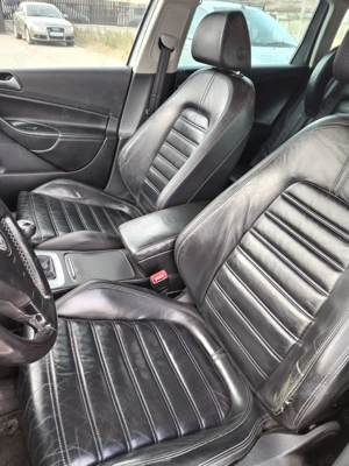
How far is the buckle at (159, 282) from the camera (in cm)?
110.2
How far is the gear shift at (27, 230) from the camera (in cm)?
95.5
